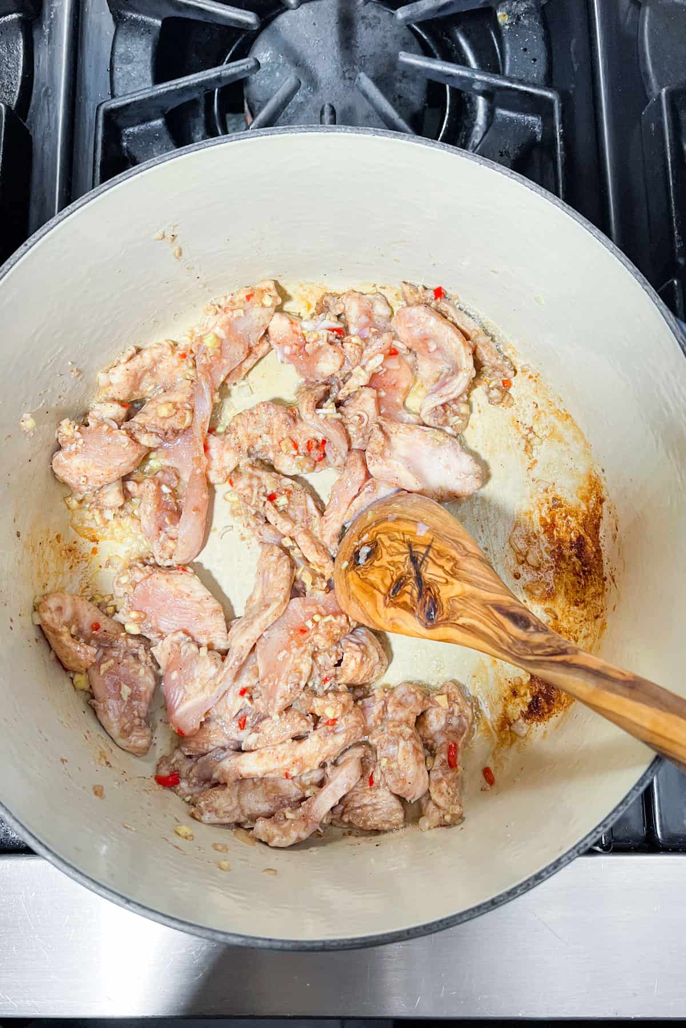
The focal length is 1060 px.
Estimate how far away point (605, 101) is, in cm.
39.3
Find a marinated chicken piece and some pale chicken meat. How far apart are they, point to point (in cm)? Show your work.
Marinated chicken piece: at (191, 469), depth ~ 41.2 cm
Pale chicken meat: at (255, 620), depth ~ 39.5 cm
Gap in the image plane ~ 6.3 cm
Depth gap = 41.2 - 39.5 = 1.7 cm
Total distance = sqrt(gap in the image plane**2 + depth gap**2) = sqrt(6.3**2 + 1.7**2) = 6.5 cm
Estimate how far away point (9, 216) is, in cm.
38.5
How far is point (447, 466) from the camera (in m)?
0.41
